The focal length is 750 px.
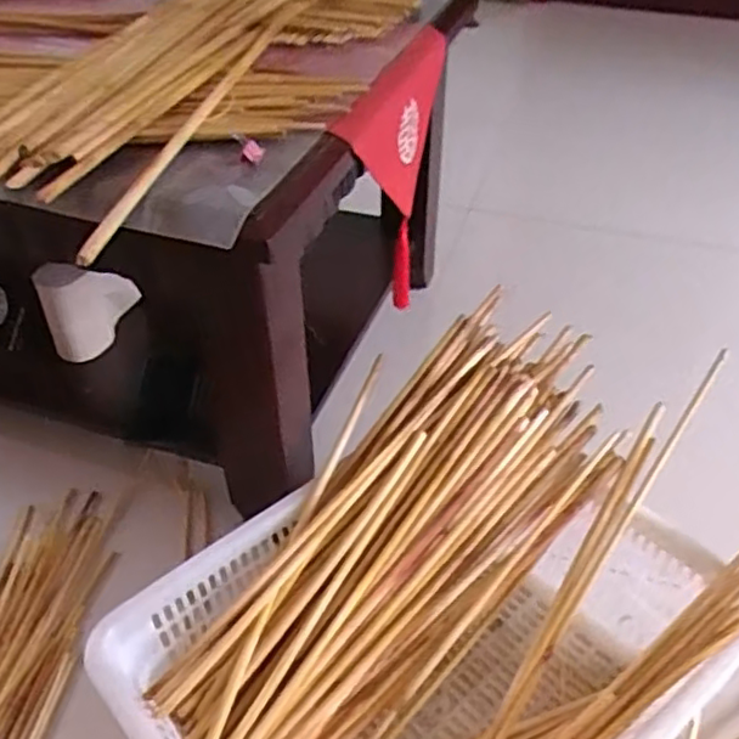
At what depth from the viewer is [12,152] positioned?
652mm

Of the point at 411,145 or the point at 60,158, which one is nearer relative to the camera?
the point at 60,158

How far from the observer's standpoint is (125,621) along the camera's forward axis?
0.69 m

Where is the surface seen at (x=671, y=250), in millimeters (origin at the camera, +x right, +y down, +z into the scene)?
(585, -229, 1461)

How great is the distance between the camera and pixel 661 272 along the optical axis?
143.7 cm

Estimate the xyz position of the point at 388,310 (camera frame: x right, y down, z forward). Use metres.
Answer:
(0.029, -0.091, 1.167)

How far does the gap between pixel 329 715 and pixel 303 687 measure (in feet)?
0.13

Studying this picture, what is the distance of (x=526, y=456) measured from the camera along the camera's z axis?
2.685ft

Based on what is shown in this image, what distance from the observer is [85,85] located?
2.373ft

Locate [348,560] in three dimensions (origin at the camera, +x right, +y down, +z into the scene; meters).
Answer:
(-0.021, 0.193, 0.762)

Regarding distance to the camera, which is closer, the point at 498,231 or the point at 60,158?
the point at 60,158

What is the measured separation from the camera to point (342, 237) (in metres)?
1.20

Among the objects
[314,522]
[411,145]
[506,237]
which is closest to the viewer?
[314,522]

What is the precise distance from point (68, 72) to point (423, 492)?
55.9 centimetres

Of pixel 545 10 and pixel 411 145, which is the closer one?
pixel 411 145

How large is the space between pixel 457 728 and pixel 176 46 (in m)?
0.77

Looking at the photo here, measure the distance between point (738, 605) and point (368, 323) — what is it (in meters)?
0.62

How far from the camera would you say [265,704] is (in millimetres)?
711

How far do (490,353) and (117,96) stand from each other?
18.60 inches

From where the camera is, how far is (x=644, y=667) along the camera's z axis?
688 millimetres

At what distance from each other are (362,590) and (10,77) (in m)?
0.65

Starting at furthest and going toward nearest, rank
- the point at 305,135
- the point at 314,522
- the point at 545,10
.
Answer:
the point at 545,10
the point at 314,522
the point at 305,135

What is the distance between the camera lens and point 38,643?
2.720ft
